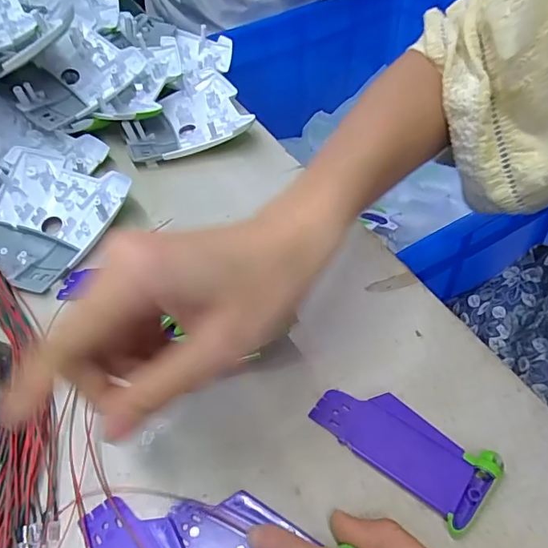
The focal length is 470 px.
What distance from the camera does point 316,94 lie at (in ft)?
2.684

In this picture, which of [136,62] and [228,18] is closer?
[136,62]

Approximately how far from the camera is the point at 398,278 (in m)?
0.319

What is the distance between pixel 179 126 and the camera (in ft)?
1.410

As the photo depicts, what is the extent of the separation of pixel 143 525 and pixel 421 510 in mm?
133

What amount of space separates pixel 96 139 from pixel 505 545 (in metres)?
0.403

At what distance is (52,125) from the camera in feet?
1.283

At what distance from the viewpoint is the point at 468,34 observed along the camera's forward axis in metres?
0.292

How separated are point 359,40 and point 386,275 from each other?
604mm

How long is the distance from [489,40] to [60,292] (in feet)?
1.016

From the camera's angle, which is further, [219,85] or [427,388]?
[219,85]

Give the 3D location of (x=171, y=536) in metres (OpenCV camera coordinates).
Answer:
(-0.048, 0.123, 0.216)

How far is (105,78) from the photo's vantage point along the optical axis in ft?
1.369

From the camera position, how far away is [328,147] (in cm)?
26.8

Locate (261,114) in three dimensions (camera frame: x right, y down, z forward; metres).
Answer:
(-0.021, -0.263, 0.799)

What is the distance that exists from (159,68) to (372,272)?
0.273 metres

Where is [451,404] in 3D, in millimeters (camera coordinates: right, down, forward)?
(98, 72, 262)

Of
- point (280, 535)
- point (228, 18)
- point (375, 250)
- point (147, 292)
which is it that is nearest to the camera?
point (147, 292)

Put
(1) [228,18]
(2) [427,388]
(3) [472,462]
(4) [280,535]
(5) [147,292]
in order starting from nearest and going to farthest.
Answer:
(5) [147,292], (4) [280,535], (3) [472,462], (2) [427,388], (1) [228,18]

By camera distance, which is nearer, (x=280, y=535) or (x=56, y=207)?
(x=280, y=535)

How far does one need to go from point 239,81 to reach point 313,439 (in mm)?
631

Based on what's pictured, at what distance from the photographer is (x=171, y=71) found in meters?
0.434

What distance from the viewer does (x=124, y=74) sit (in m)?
0.411
